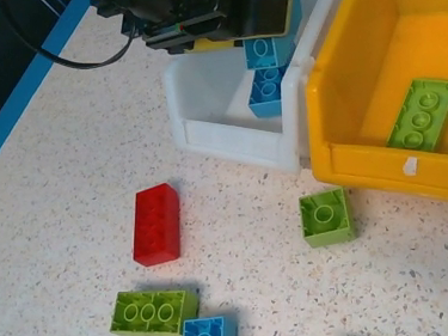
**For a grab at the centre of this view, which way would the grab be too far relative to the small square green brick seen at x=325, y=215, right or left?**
left

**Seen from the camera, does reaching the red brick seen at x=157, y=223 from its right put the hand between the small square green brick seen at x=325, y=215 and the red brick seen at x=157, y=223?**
yes

